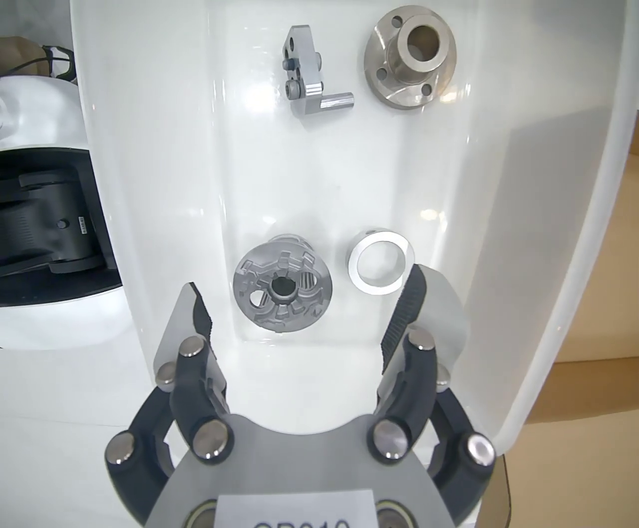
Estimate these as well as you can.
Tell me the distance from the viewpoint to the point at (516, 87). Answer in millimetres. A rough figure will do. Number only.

149

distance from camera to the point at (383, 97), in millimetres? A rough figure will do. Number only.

146

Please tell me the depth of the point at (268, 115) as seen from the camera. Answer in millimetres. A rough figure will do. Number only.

161

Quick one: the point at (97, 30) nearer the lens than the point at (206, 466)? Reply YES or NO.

NO.

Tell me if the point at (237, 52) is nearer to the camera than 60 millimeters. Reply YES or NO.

NO.

